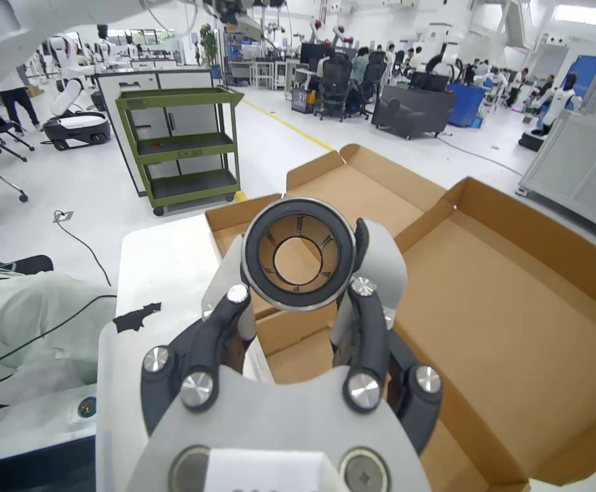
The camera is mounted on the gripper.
Prompt: What's the z-distance of the cylinder at [253, 254] from the camera, in mm? Leave out the unit.
Response: 104

Prompt: Has the point at [461, 321] got more than 460 mm of space between it and the camera? Reply YES or NO.
Response: NO

Prompt: Check whether the distance from the camera to the point at [229, 431] exceeds 90 mm. Reply YES or NO.
Response: NO

Prompt: Looking at this photo, what's the depth of the point at [163, 22], in mm? Leave out the unit.
Response: 4066

Prompt: Is the point at [377, 363] located more distant from the camera compared to the point at [358, 137]? Reply YES or NO.
Response: NO

